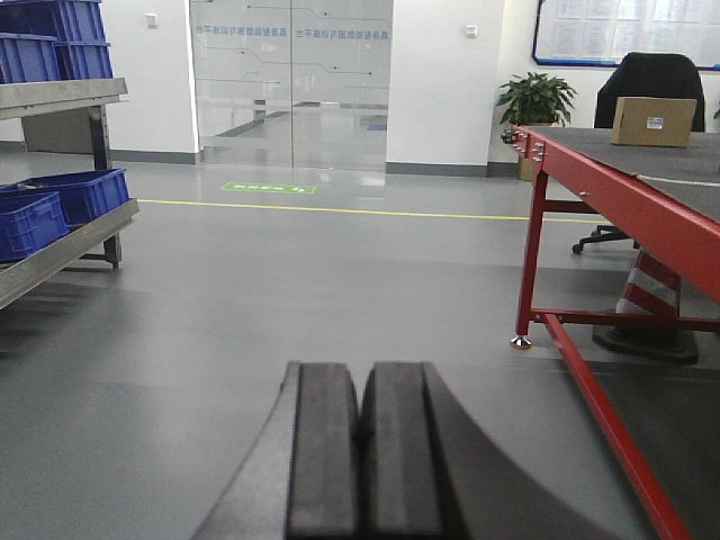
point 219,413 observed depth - 63.8 in.
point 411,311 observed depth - 91.6 in.
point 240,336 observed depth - 81.0 in.
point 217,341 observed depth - 79.7 in.
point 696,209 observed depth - 36.3 in.
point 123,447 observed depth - 58.0 in.
